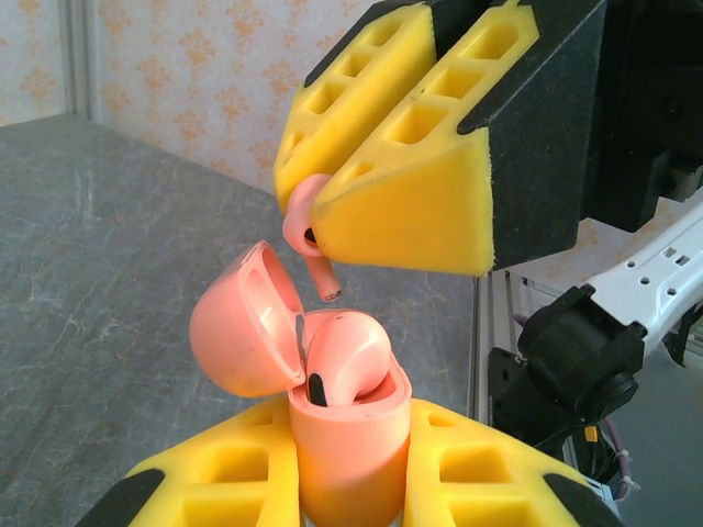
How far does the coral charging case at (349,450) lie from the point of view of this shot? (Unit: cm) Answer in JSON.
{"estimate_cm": 6.6}
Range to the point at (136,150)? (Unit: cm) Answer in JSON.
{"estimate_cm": 66.0}
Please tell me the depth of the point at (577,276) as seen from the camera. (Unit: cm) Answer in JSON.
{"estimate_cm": 66.1}
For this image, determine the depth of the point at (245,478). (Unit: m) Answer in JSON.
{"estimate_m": 0.069}
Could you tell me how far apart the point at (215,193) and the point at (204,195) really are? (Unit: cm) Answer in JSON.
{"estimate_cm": 2.0}
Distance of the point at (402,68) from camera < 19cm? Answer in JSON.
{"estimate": true}
